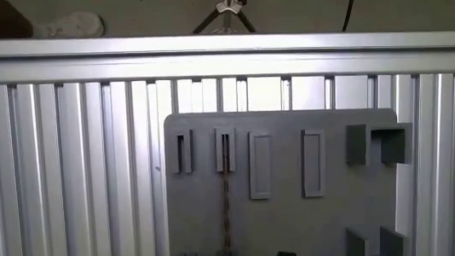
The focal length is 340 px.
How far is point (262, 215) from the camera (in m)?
0.299
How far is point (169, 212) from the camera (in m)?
0.296
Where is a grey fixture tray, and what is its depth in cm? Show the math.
Pixel: (313, 172)
Edges: (170, 231), (394, 224)
Size in the image = √((394 - 170)² + (231 - 224)²) = 224 px
Actual size ≈ 20.4 cm
Depth = focal length · actual size / size in the image = 340 · 20.4 / 224 = 31.0 cm
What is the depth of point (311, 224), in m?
0.303
